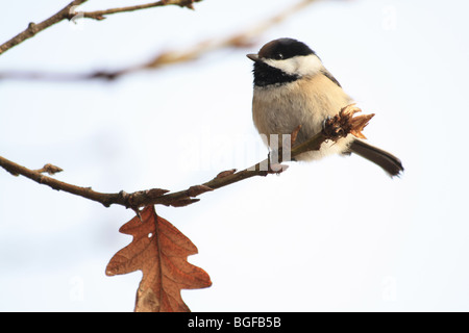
What's the length of the vector from point [265, 63] to the black-capped chickadee near [303, 101]? In cm, please.
About 4.0 centimetres

What's the length of the vector from point [172, 275] to point [182, 198]? In cm, please.
About 4.7 centimetres

How far from the camera would you say the black-capped chickadee near [303, 101] is? In cm, please.
About 48.8 centimetres

Which is the far one, point [172, 275] or point [265, 63]?
Point [265, 63]

